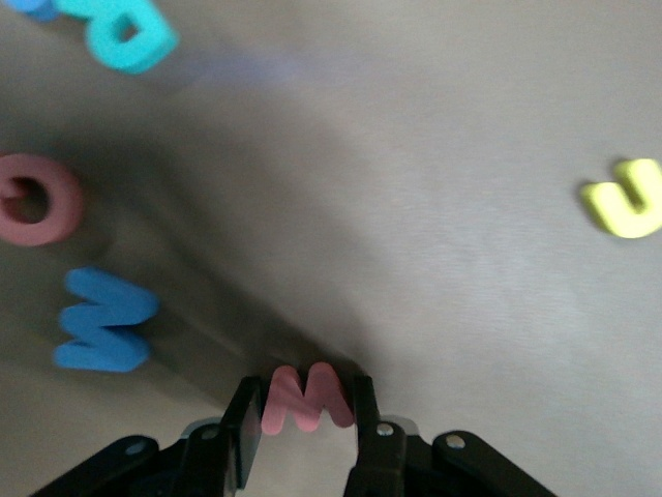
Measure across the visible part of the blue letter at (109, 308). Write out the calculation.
True size ≈ 3.5 cm
Edge pixels: (100, 369), (114, 276)
Size in pixels = √((114 - 100)² + (369 - 276)²) = 94 px
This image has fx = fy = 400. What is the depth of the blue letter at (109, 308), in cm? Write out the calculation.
Distance from the camera = focal length × true size / size in pixels = 400 × 3.5 / 94 = 14.9 cm
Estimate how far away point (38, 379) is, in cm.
15.8
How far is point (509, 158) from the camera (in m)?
0.145
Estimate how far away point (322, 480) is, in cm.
16.3
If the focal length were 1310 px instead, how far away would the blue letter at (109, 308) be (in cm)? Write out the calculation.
Distance from the camera = focal length × true size / size in pixels = 1310 × 3.5 / 94 = 48.8 cm
